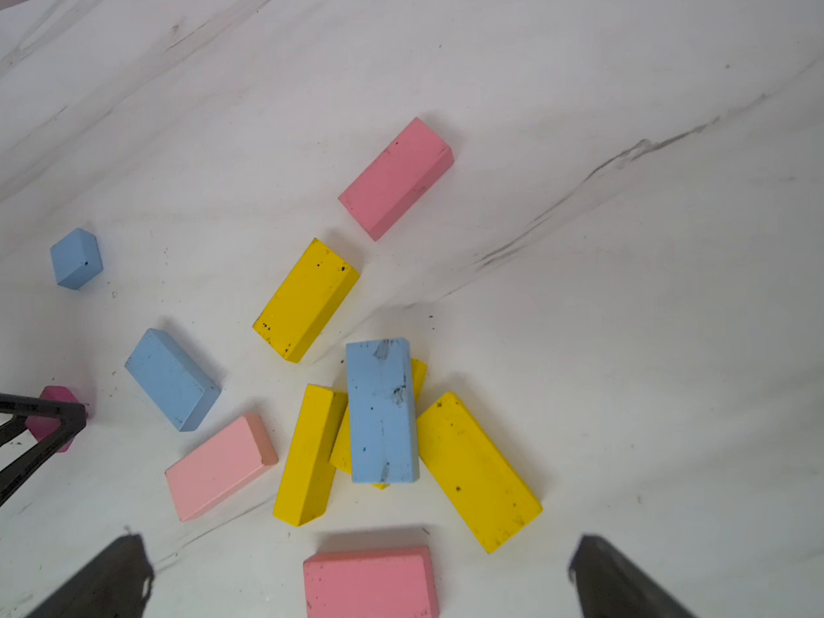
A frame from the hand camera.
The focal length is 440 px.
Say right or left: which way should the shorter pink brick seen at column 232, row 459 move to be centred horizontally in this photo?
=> right
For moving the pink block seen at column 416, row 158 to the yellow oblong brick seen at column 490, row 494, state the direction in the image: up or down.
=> down
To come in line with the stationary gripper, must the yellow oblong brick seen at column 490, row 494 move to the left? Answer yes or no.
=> yes
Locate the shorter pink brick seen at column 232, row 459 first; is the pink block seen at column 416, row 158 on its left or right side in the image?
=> right
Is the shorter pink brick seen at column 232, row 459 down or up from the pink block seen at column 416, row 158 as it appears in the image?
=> down
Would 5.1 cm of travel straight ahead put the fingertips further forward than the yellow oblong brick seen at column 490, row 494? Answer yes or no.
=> no
